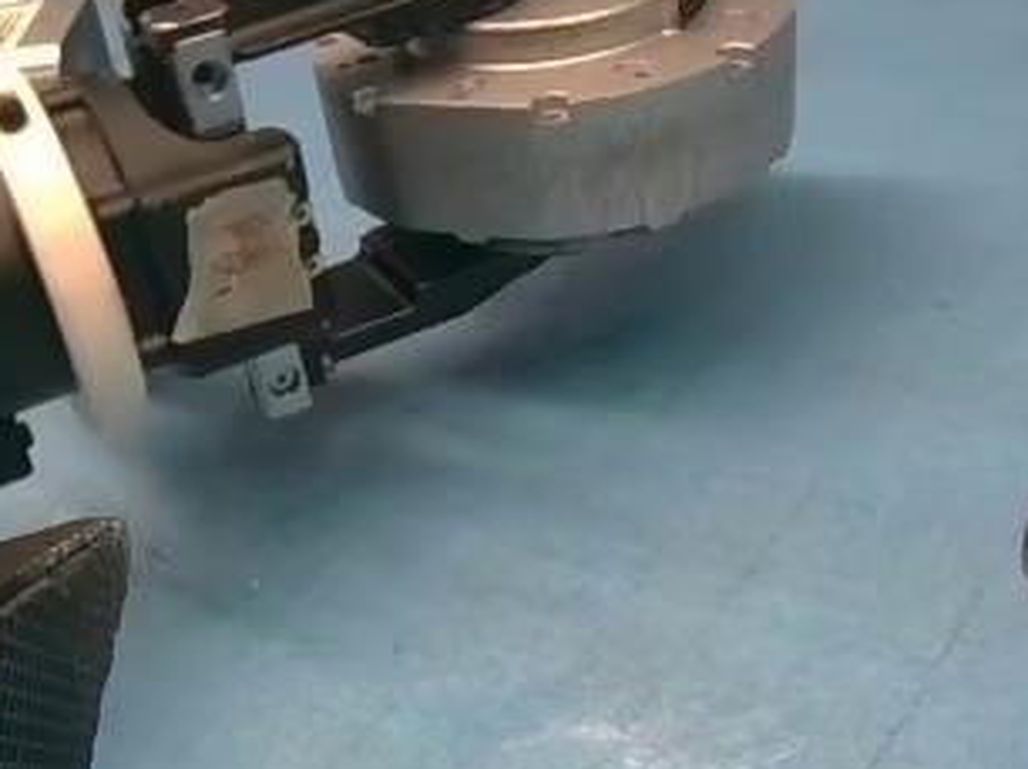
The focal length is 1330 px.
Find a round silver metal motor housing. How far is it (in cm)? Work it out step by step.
Location: (629, 95)
Opposite edges: (334, 143), (794, 41)
Span in pixels = √((794 - 334)² + (143 - 41)²) = 471 px
Physical span ≈ 9.1 cm
Depth = focal length × physical span / span in pixels = 1330 × 9.1 / 471 = 25.7 cm
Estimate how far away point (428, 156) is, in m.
0.251
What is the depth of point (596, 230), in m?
0.251
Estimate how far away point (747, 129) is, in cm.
25.2
